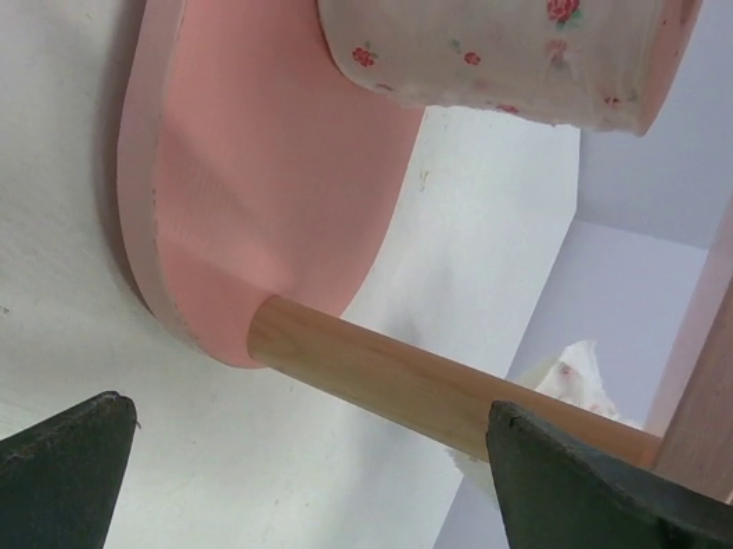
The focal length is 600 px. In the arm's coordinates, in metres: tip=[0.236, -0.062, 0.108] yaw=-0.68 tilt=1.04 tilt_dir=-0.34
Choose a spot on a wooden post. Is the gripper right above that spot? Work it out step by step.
Wooden post: pixel (367, 376)
Where the gripper would land: (47, 297)
Error right in the picture ≈ 0.063 m
Error up in the picture ≈ -0.038 m
Picture right, in the arm's axes = (cos(yaw), sin(yaw)) = (cos(-0.68), sin(-0.68)) = (0.778, -0.629)
Picture up, in the arm's axes = (-sin(yaw), cos(yaw)) = (0.629, 0.778)
Move = error right · picture right + error up · picture up = 0.063 · (0.778, -0.629) + (-0.038) · (0.629, 0.778) = (0.025, -0.069) m
New position = tip + move = (0.236, -0.062) + (0.025, -0.069) = (0.261, -0.131) m
Length of the move = √(0.025² + (-0.069)²) = 0.073 m
Lined up (within 0.02 m)? 0.073 ≥ 0.02, so no
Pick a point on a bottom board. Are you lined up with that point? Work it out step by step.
Bottom board: pixel (257, 180)
Where the gripper would land: (47, 297)
Error right in the picture ≈ 0.076 m
Error up in the picture ≈ 0.022 m
Picture right, in the arm's axes = (cos(yaw), sin(yaw)) = (cos(-0.68), sin(-0.68)) = (0.778, -0.629)
Picture up, in the arm's axes = (-sin(yaw), cos(yaw)) = (0.629, 0.778)
Move = error right · picture right + error up · picture up = 0.076 · (0.778, -0.629) + 0.022 · (0.629, 0.778) = (0.073, -0.031) m
New position = tip + move = (0.236, -0.062) + (0.073, -0.031) = (0.309, -0.093) m
Length of the move = √(0.073² + (-0.031)²) = 0.079 m
Lined up (within 0.02 m)? 0.079 ≥ 0.02, so no
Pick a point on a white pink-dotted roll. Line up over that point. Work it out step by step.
White pink-dotted roll: pixel (491, 57)
Where the gripper would land: (47, 297)
Error right in the picture ≈ 0.116 m
Error up in the picture ≈ 0.064 m
Picture right, in the arm's axes = (cos(yaw), sin(yaw)) = (cos(-0.68), sin(-0.68)) = (0.778, -0.629)
Picture up, in the arm's axes = (-sin(yaw), cos(yaw)) = (0.629, 0.778)
Move = error right · picture right + error up · picture up = 0.116 · (0.778, -0.629) + 0.064 · (0.629, 0.778) = (0.131, -0.023) m
New position = tip + move = (0.236, -0.062) + (0.131, -0.023) = (0.367, -0.085) m
Length of the move = √(0.131² + (-0.023)²) = 0.133 m
Lined up already (within 0.02 m)? 0.133 ≥ 0.02, so no
